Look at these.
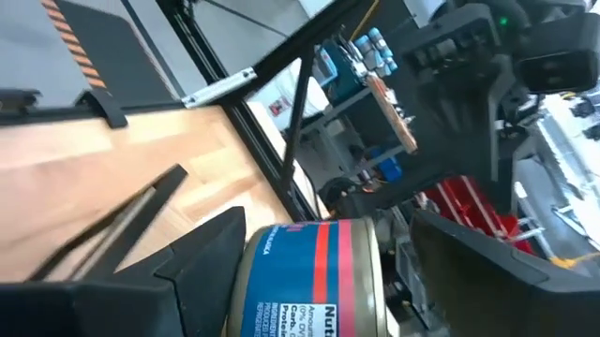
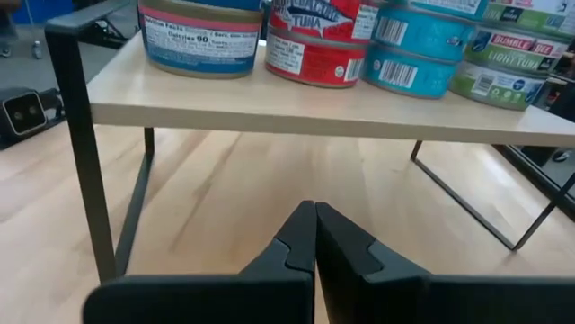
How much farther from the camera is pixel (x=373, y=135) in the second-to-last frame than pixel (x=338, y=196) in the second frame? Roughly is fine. 336 centimeters.
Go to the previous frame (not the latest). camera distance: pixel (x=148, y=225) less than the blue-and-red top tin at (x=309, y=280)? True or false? False.
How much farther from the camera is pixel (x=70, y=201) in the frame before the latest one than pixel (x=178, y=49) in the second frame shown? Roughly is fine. 13 centimeters.
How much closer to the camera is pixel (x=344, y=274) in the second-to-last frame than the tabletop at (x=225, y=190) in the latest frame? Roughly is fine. 24 centimeters.
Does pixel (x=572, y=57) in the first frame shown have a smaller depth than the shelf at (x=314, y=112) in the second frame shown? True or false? False.
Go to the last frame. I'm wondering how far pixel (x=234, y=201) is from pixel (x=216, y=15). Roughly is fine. 19 centimeters.
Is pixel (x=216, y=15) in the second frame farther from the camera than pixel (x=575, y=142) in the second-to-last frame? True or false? False.
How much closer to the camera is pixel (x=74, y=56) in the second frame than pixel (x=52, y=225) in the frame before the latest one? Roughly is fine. 17 centimeters.
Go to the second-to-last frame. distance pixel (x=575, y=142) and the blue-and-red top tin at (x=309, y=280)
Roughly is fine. 446 centimeters.
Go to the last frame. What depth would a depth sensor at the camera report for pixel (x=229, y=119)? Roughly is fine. 16 centimeters.
